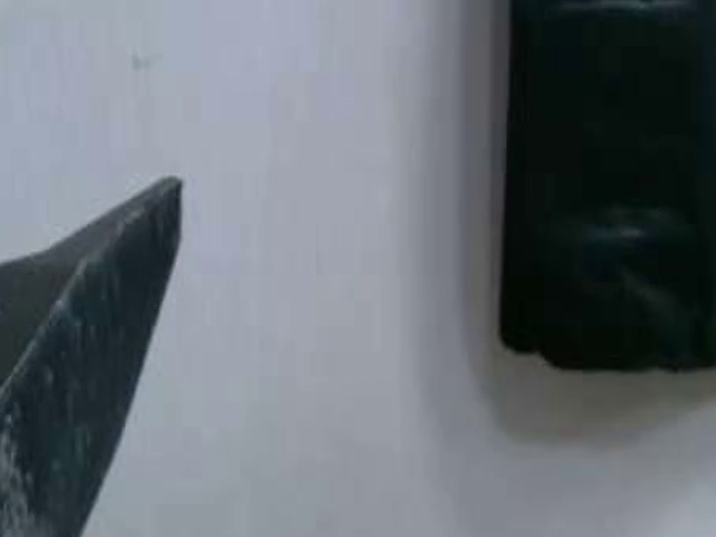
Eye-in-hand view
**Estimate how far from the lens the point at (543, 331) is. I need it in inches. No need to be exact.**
About 14 in

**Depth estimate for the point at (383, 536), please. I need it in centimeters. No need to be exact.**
About 41 cm

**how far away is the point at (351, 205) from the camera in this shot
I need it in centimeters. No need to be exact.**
About 38 cm

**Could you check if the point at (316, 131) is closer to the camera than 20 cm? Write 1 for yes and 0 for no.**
0

